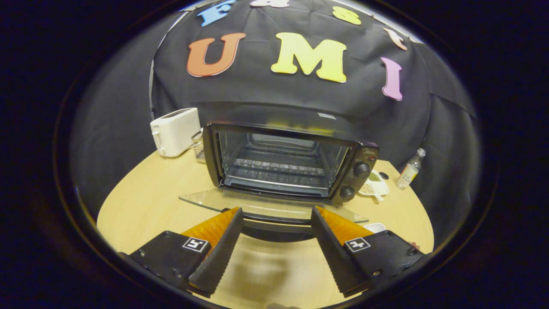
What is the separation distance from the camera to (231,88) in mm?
514

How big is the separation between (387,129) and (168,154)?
1.03 meters

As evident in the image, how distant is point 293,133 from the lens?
8.47 inches

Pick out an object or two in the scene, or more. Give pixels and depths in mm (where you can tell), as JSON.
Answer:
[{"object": "small wire basket", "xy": [198, 146]}, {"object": "white toaster", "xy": [174, 131], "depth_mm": 365}, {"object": "wooden table", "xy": [146, 201]}, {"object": "white dish", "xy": [375, 184], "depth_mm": 367}, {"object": "black toaster oven", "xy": [291, 159], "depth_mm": 411}, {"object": "small bottle", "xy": [410, 170]}]

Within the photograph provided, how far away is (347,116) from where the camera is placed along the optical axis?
0.56m

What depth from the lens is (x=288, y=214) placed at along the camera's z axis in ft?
0.93

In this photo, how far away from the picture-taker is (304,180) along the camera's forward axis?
0.33 m

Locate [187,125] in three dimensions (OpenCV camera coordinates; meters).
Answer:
(-0.346, -0.133, 0.428)

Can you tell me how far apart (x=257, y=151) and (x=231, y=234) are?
342 millimetres

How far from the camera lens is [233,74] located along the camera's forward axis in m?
0.48

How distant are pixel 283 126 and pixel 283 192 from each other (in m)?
0.17

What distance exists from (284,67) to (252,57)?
0.506 ft

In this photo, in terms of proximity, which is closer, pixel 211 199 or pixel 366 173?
pixel 366 173

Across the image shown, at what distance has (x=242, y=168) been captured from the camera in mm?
340

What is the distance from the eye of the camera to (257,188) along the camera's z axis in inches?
11.97

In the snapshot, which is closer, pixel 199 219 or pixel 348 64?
pixel 199 219

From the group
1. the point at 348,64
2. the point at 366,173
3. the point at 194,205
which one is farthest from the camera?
the point at 348,64

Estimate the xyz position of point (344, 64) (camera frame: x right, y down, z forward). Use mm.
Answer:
(309, -494, 438)
